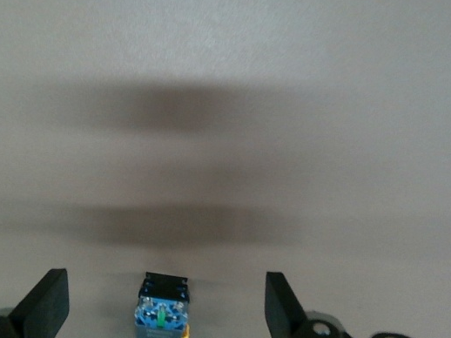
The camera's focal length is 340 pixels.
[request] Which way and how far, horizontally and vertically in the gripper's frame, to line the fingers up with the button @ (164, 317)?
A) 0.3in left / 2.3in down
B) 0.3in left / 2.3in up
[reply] A) 0.3in left / 2.3in down
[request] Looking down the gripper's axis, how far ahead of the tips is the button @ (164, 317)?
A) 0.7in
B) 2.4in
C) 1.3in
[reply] B) 2.4in
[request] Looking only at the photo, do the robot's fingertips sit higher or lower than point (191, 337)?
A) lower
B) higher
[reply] B) higher
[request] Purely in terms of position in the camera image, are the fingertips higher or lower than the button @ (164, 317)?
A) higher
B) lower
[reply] A) higher
